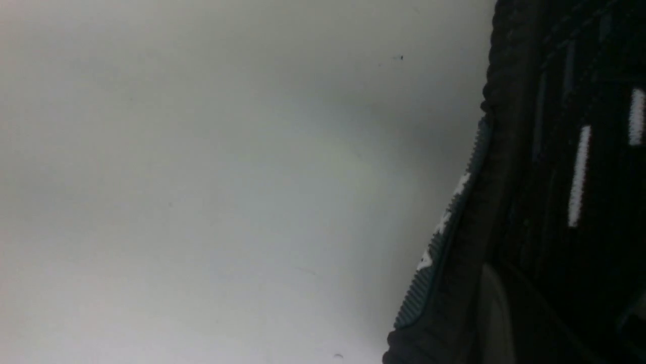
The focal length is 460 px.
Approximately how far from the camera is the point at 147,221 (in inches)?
7.10

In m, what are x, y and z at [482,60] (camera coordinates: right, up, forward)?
(0.064, 0.050, 0.185)

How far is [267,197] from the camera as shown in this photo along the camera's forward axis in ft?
0.601

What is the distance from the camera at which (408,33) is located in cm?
18.5

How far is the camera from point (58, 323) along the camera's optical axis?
0.179 meters

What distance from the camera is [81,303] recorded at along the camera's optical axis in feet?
0.590

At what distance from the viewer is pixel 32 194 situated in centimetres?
17.7

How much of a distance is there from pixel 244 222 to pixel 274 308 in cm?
3.7

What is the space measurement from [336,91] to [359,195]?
43mm

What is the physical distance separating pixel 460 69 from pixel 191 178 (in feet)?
0.381

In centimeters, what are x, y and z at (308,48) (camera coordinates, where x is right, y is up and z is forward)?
(-0.6, 5.4, 18.2)

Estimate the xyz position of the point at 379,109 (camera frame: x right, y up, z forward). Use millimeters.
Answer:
(22, 31, 184)

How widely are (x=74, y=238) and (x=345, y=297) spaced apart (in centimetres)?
10.9

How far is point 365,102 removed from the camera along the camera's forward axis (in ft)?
0.604

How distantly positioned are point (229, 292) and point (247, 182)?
0.146ft

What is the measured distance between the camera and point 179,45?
17.9 centimetres

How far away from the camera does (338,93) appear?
0.183m

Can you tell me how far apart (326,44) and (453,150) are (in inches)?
2.63
